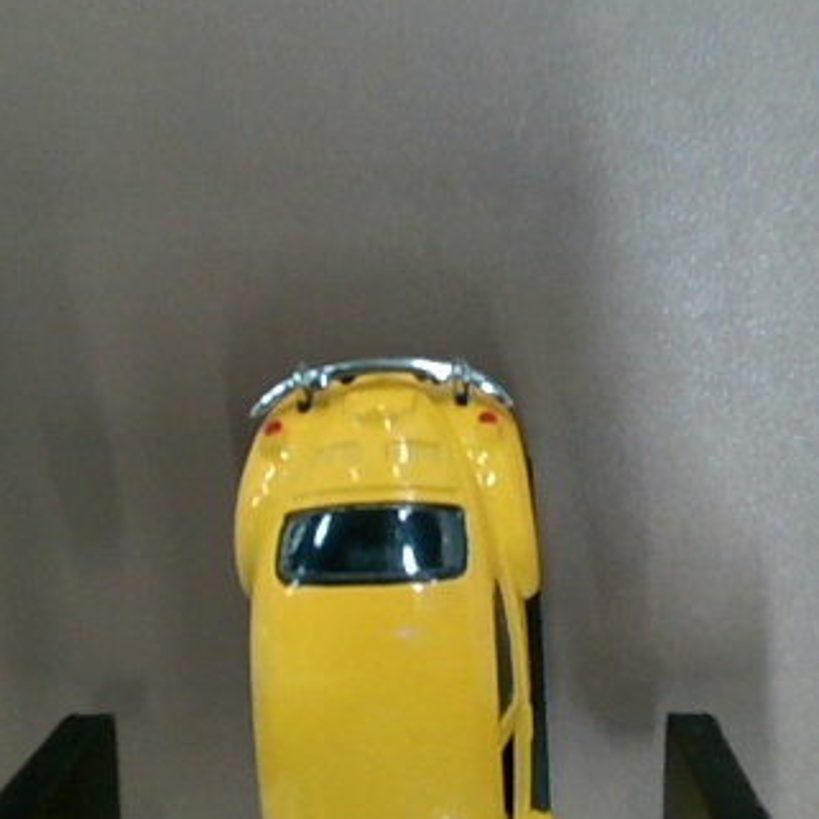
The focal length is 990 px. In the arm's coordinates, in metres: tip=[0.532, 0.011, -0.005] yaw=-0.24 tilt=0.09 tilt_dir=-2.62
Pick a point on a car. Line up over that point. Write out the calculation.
Car: pixel (391, 713)
Where the gripper would land: (392, 739)
Offset right in the image ≈ 0.005 m
Offset up in the image ≈ 0.022 m
Image right, in the arm's axes = (cos(yaw), sin(yaw)) = (cos(-0.24), sin(-0.24)) = (0.971, -0.238)
Image up, in the arm's axes = (-sin(yaw), cos(yaw)) = (0.238, 0.971)
Move = offset right × image right + offset up × image up = 0.005 × (0.971, -0.238) + 0.022 × (0.238, 0.971) = (0.010, 0.020) m
Target = tip + move = (0.532, 0.011) + (0.010, 0.020) = (0.542, 0.031) m
Length of the move = √(0.010² + 0.020²) = 0.022 m
Lined up before moving (within 0.02 m)? 0.022 ≥ 0.02, so no
